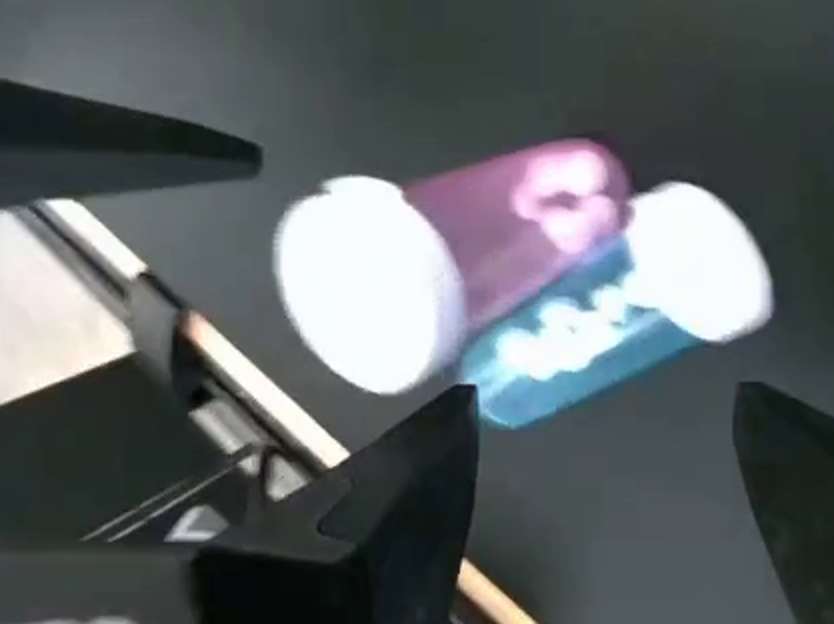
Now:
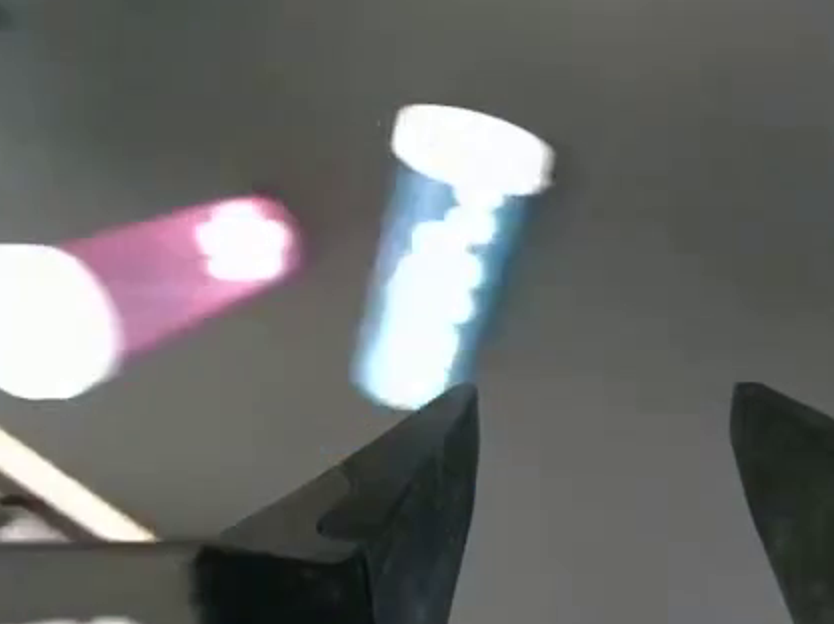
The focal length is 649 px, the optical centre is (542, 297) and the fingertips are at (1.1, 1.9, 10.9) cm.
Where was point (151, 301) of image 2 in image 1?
[491, 259]
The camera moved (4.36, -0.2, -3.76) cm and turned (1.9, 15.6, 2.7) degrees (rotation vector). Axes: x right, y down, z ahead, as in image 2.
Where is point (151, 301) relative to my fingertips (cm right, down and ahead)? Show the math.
Match in image 1: (491, 259)
Lens distortion: small
With the camera's turn undone = (491, 259) rotated by (-1.9, -15.6, -2.7) degrees = (303, 286)
Parallax in x = 303 - 151 = 152 px
Pixels from centre = 303 - 542 = -239 px
Depth = (focal length · move right - pixels from centre · move ahead) / parallax = (649 · 4.36 - (-239) · (-3.76)) / 152 = (2829.64 - 898.64) / 152 = 1931 / 152 = 12.7 cm
Right of the camera ≈ -7.8 cm
Down from the camera ≈ 0.1 cm
From the fingertips = (right, down, depth) - fingertips = (-7.8, 0.1, 12.7) - (1.1, 1.9, 10.9) = (-8.9, -1.8, 1.8) cm
Between the fingers? no
